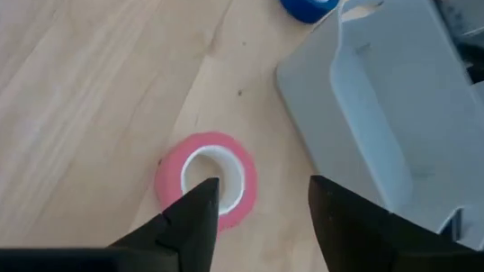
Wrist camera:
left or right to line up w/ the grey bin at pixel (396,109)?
right
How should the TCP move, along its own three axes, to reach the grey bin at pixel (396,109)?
15.8 cm right, 2.3 cm down, 19.8 cm forward
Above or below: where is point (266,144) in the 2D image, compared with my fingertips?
above
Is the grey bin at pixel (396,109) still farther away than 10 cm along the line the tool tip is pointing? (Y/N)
Y
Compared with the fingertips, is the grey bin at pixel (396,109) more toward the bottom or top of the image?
top
